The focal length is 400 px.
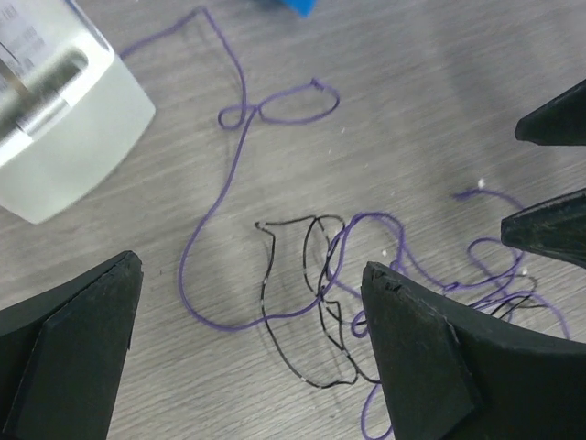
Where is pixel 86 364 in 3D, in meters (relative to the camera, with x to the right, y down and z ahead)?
(-0.053, 0.037, 0.097)

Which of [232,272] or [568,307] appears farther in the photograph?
[568,307]

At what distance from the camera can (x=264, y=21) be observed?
0.242 m

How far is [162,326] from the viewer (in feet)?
0.688

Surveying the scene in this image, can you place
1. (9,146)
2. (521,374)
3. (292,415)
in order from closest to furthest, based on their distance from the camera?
(521,374), (9,146), (292,415)

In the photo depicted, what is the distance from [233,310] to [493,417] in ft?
0.537

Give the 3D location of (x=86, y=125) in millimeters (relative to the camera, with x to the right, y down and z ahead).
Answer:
(-91, -42, 167)

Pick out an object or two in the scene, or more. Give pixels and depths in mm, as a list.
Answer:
- white box [8, 101]: 139 mm

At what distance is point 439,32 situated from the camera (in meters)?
0.268

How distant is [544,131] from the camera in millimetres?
227

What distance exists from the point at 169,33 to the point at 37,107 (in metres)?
0.109

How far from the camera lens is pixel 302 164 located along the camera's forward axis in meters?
0.237

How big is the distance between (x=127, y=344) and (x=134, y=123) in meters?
0.121

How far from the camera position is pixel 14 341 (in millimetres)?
68

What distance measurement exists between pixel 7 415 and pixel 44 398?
12 mm

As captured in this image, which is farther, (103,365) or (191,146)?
(191,146)

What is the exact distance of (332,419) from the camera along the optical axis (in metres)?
0.225

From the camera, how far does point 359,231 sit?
241mm
